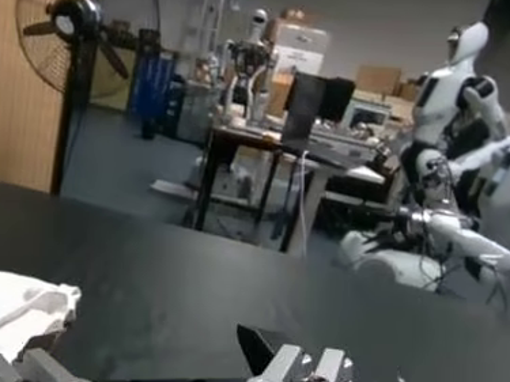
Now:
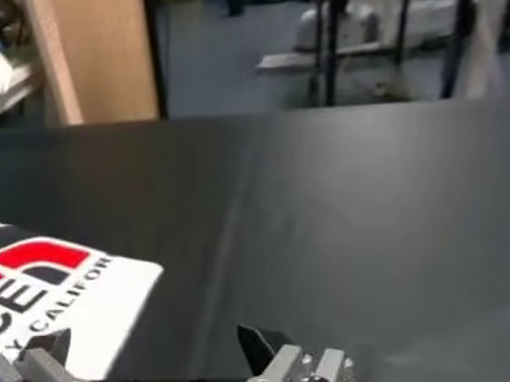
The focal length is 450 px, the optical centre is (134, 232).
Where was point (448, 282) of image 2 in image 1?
[197, 348]
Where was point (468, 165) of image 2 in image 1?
[241, 286]
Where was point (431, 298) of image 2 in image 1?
[183, 355]
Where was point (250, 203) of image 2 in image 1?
[92, 270]
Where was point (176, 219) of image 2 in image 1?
[32, 266]
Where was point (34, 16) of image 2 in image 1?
out of view
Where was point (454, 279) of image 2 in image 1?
[202, 347]
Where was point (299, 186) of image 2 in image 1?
[130, 269]
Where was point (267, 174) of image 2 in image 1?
[111, 255]
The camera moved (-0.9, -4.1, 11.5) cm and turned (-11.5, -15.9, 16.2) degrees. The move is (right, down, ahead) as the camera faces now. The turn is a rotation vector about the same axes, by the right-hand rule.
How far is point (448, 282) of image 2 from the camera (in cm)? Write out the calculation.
Same point in image 1: (197, 348)
Lens distortion: small
With the camera's turn undone = (197, 348) rotated by (11.5, 15.9, -16.2) degrees = (348, 220)
Parallax in x = 348 − 448 = -100 px
Pixels from centre = 348 − 134 = 214 px
Depth = (focal length × move right − pixels from centre × move ahead) ÷ parallax = (450 × (-0.9) − 214 × 11.5) ÷ (-100) = (-405 − 2461) ÷ (-100) = -2866 ÷ (-100) = 28.7 cm
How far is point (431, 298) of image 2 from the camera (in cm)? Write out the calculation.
Same point in image 1: (183, 355)
Lens distortion: small
With the camera's turn undone = (183, 355) rotated by (11.5, 15.9, -16.2) degrees = (334, 231)
Parallax in x = 334 − 431 = -97 px
Pixels from centre = 334 − 134 = 200 px
Depth = (focal length × move right − pixels from centre × move ahead) ÷ parallax = (450 × (-0.9) − 200 × 11.5) ÷ (-97) = (-405 − 2300) ÷ (-97) = -2705 ÷ (-97) = 27.9 cm
